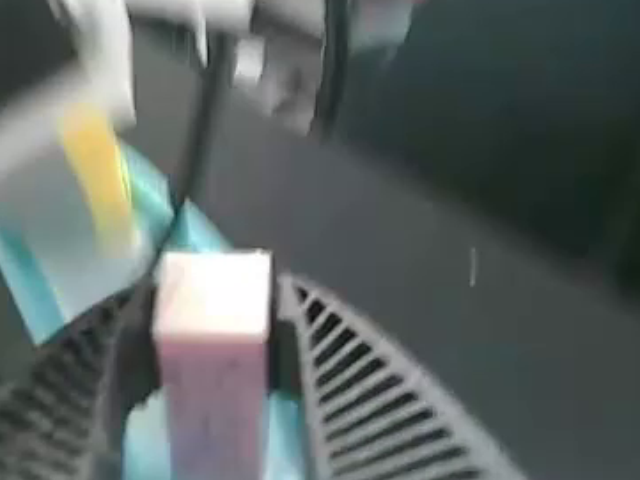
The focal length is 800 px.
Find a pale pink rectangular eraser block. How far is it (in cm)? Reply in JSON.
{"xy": [213, 413], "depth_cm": 12.9}
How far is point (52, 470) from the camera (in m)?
0.088
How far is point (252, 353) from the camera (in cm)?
12.1
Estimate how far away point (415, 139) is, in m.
0.838
